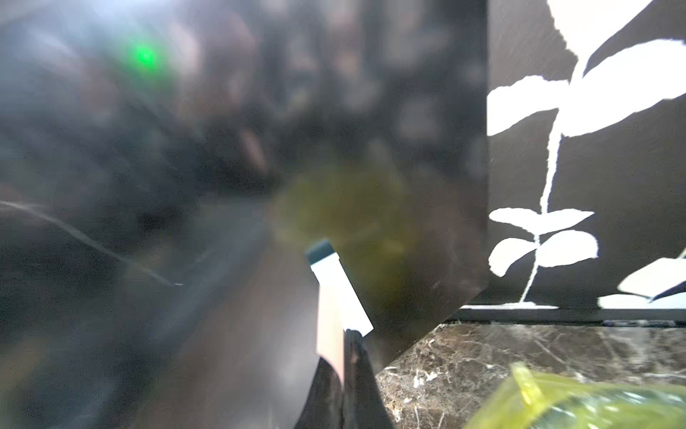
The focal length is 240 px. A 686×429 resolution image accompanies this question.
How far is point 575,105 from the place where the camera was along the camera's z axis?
0.25 meters

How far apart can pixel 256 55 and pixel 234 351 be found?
0.563 feet

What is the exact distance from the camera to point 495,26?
0.22 m

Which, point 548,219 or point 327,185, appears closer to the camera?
point 327,185

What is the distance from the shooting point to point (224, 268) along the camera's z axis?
0.456 feet

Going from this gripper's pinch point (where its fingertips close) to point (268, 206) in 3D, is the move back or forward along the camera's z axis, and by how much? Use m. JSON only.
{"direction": "forward", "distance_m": 0.039}

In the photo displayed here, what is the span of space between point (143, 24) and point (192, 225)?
0.08m

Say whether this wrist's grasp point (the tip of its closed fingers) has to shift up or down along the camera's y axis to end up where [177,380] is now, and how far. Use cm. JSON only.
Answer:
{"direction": "down", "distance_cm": 5.6}

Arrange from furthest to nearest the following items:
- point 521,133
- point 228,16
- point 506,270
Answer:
point 506,270
point 521,133
point 228,16

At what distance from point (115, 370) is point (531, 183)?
0.43 m

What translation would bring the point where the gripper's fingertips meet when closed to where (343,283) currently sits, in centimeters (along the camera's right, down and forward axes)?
(0.5, 0.2, 8.5)

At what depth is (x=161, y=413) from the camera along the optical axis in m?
0.16

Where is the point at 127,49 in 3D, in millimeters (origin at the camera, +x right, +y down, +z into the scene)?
(-76, -54, 87)

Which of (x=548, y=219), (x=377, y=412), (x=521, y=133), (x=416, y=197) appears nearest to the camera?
(x=377, y=412)

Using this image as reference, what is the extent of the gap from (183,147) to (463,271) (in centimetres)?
26.8

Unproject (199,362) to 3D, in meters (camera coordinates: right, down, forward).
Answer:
(-0.091, 0.096, 0.159)

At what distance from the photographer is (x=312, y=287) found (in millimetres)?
172

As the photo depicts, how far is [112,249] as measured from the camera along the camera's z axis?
0.369ft

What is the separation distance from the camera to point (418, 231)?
197 mm

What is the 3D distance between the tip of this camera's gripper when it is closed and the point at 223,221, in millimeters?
81

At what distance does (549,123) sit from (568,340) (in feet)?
1.18

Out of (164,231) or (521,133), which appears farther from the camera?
(521,133)

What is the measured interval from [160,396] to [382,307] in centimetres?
17.2

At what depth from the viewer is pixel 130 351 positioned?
0.449 ft

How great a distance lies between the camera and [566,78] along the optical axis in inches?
9.20

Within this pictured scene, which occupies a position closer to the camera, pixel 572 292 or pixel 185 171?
pixel 185 171

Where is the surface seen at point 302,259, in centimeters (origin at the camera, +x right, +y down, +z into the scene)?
(-2.3, 3.1, 15.9)
